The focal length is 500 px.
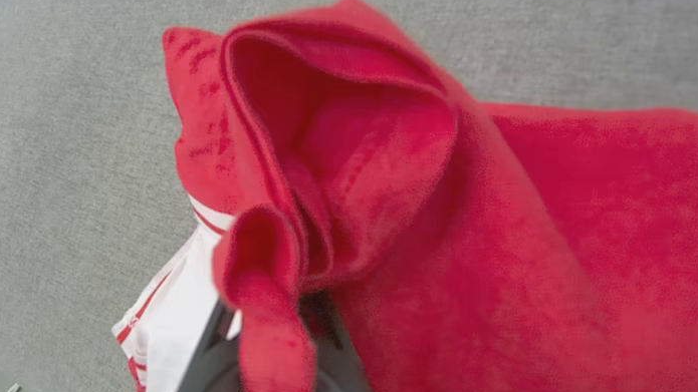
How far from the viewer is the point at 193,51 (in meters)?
0.16

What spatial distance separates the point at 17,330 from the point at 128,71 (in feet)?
0.53

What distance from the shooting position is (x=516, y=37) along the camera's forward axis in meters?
0.18

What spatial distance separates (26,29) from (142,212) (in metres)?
0.24

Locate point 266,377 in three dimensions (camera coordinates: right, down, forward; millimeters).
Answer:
(-12, 27, 71)

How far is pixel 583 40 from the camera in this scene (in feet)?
0.57

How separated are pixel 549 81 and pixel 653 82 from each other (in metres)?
0.03

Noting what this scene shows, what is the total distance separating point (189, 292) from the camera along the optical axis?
0.17 metres

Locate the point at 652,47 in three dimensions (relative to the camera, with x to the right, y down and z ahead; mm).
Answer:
(88, -43, 164)

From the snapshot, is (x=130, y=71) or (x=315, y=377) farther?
(x=130, y=71)

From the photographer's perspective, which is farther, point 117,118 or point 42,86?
point 42,86

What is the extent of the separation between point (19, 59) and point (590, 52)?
0.36 meters

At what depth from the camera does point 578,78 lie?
6.62 inches

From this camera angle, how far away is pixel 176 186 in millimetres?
223

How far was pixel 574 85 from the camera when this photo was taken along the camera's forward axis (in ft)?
0.55

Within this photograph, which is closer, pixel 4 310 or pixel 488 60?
pixel 488 60

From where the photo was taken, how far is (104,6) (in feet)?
1.03
